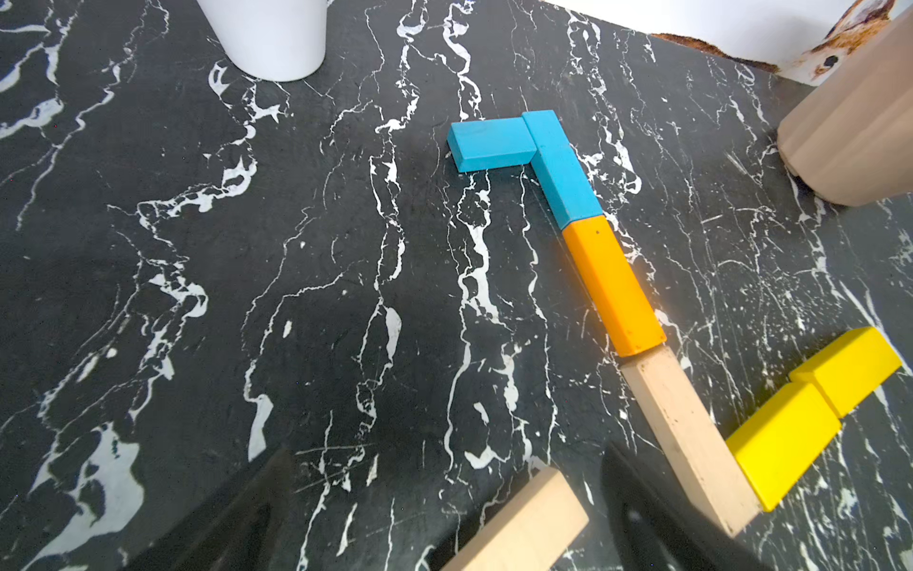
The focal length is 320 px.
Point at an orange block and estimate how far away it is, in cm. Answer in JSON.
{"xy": [626, 312], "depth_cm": 19.6}
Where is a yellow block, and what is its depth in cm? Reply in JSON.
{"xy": [778, 443], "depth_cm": 18.5}
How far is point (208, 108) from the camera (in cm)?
20.1
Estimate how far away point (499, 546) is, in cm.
14.0
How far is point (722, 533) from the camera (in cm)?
6.3
